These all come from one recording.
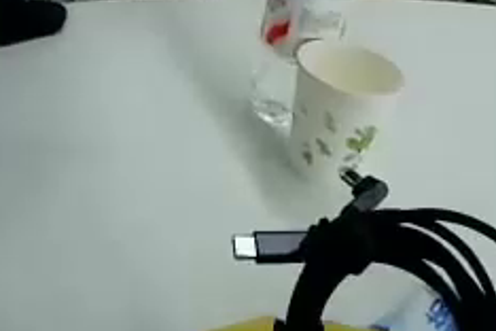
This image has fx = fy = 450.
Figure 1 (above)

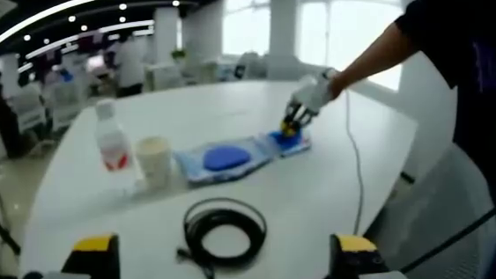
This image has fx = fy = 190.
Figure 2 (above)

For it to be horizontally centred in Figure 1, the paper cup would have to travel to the left.
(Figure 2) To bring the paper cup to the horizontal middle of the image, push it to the right.
